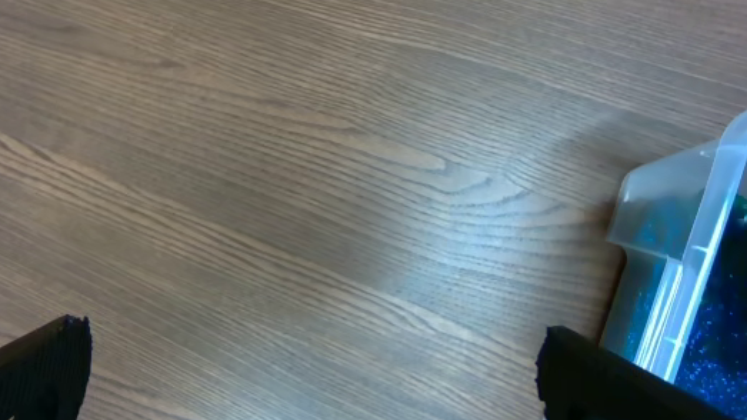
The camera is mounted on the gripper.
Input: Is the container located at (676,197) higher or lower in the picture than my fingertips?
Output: higher
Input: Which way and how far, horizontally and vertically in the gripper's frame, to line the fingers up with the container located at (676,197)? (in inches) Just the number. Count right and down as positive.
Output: [8.9, 2.5]
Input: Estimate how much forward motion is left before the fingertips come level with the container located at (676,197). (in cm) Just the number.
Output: 18.3
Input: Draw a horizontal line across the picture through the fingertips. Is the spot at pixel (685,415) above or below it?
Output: below
